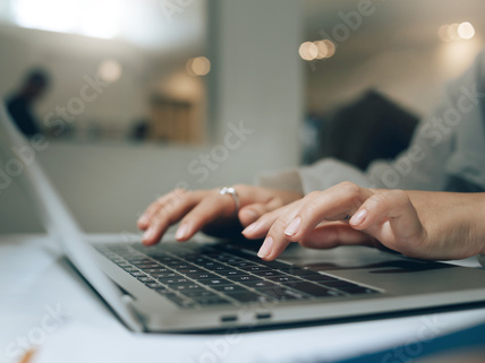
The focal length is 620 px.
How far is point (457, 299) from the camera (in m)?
0.351
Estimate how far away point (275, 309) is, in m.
0.318
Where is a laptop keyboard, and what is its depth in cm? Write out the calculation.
Location: (222, 276)
Opposite edges: (95, 247), (376, 292)
Apparent size = √((376 - 95)² + (292 - 247)²) = 285 px
Physical size ≈ 18.0 cm
Depth = focal length · physical size / apparent size = 620 · 18.0 / 285 = 39.2 cm
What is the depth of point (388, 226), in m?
0.432
